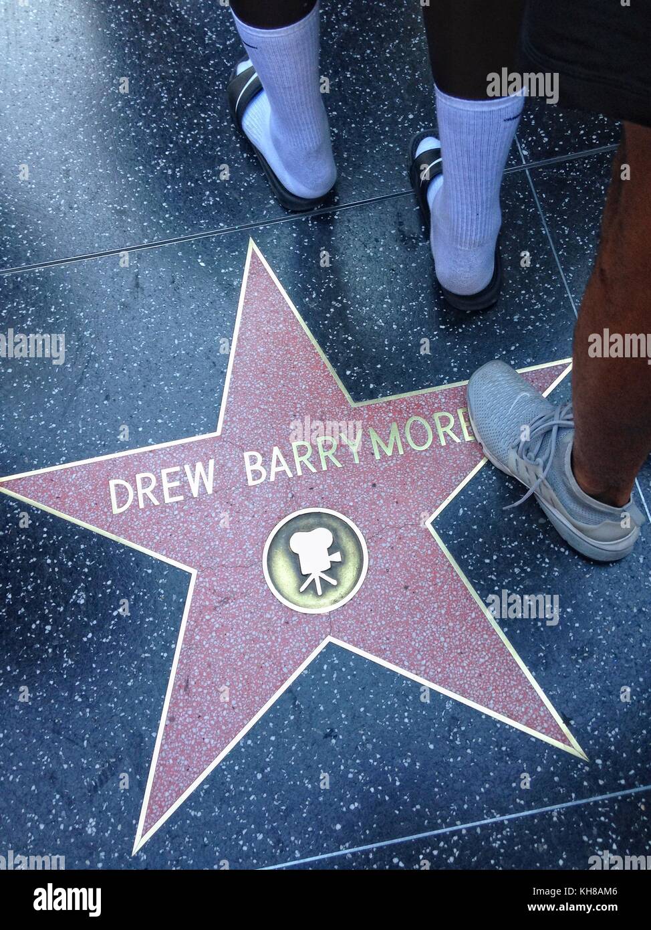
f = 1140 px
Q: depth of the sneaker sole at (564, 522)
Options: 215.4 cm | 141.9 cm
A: 141.9 cm
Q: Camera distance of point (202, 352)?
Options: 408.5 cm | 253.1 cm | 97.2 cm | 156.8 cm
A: 156.8 cm
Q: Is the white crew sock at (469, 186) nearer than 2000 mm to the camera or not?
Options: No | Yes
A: Yes
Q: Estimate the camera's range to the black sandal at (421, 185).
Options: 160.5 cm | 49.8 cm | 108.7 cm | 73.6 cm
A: 160.5 cm
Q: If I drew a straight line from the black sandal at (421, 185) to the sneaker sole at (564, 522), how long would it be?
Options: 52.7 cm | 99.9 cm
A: 52.7 cm
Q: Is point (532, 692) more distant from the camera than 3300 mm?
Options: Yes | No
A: No
